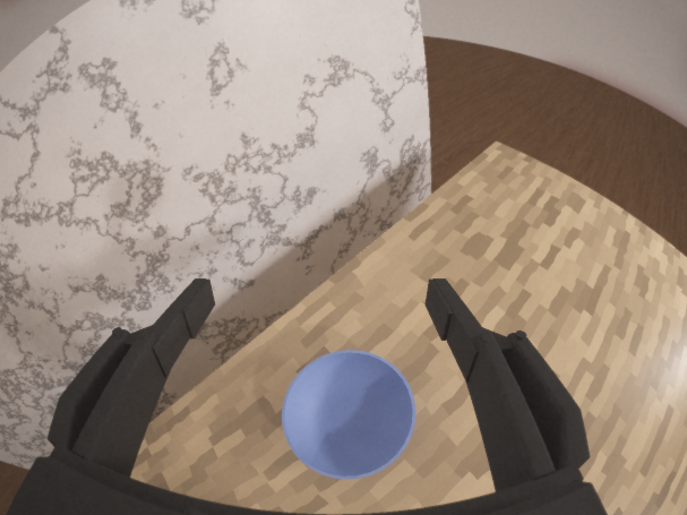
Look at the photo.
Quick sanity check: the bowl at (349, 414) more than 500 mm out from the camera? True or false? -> false
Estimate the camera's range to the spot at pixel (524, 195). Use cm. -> 42.6 cm
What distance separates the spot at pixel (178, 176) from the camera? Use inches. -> 14.5 in
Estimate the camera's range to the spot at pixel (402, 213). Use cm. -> 80.4 cm
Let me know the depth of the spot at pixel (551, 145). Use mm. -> 1637 mm
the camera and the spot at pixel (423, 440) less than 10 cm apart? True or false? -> false
